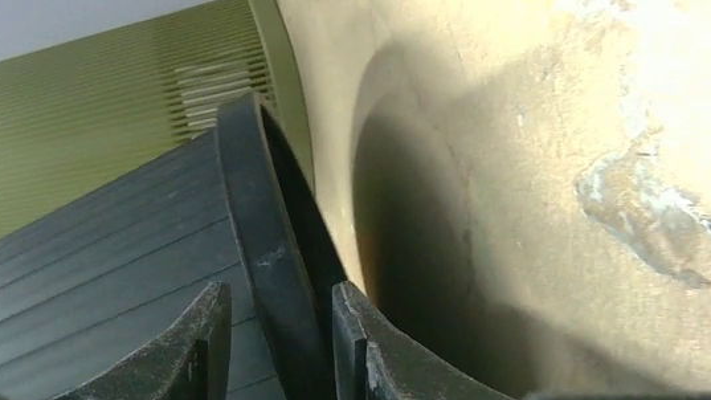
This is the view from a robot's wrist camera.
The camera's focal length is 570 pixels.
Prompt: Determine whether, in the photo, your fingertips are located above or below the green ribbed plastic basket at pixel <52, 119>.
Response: Below

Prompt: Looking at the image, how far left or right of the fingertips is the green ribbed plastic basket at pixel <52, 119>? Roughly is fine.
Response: 181 mm to the left

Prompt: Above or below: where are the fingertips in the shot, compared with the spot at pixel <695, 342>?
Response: Above

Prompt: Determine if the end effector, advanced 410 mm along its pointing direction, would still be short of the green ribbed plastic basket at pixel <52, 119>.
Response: No

